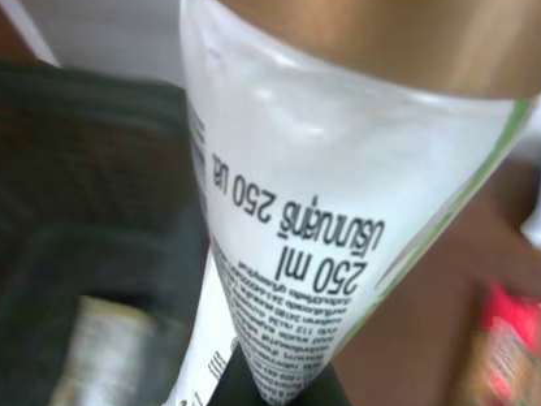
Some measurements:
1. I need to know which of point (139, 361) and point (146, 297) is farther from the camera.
point (146, 297)
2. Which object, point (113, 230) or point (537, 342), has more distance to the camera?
point (113, 230)
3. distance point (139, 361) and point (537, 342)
45.8 cm
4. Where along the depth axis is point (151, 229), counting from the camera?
56.3 cm
